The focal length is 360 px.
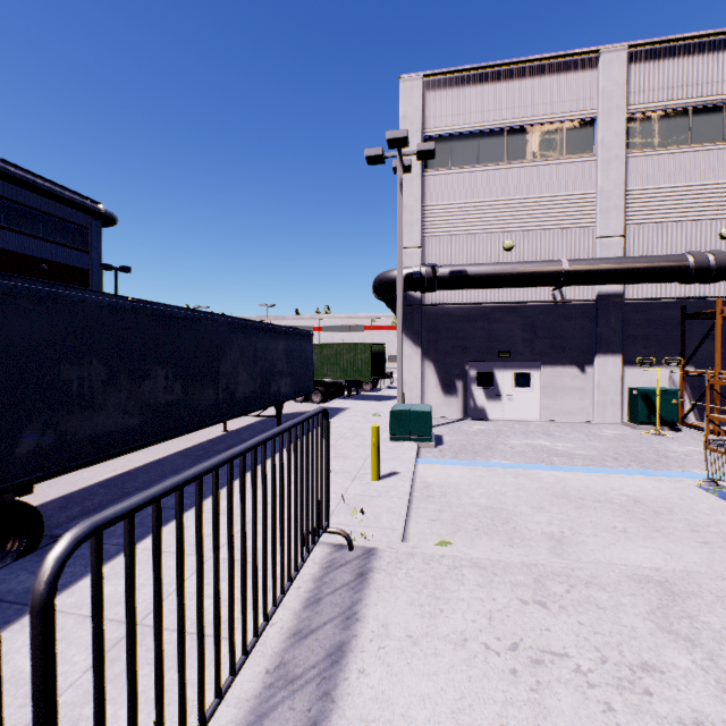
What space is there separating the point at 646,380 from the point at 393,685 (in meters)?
17.4

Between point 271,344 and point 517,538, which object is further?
point 271,344

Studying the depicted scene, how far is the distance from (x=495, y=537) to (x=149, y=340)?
714cm

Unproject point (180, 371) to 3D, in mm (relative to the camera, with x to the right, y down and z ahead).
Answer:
(-4012, 188, 8000)

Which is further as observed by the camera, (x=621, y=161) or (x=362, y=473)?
(x=621, y=161)

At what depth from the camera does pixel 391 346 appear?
73.6 metres

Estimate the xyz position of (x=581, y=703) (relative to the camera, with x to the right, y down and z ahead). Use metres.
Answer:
(0.85, 1.32, 1.41)

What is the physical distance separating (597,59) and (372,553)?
2061 cm

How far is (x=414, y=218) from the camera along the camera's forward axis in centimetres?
1606

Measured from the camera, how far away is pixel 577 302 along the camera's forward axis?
15.1m

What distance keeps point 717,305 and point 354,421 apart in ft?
44.3

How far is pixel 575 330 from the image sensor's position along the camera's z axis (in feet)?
49.7

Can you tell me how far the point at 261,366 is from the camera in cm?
1176

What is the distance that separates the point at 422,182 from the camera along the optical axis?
16172mm

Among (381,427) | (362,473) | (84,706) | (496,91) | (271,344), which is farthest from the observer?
(496,91)

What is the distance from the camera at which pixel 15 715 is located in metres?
2.78

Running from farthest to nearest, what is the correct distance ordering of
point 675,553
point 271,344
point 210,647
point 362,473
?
point 271,344 → point 362,473 → point 675,553 → point 210,647

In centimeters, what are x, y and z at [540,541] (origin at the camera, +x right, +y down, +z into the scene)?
(270, 271, 552)

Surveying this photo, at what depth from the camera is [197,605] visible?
44.6 inches

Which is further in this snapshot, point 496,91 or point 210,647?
point 496,91

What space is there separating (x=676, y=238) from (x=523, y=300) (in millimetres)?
6102

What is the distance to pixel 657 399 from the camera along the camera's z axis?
12789 millimetres

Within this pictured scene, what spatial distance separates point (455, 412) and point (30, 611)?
16289 millimetres
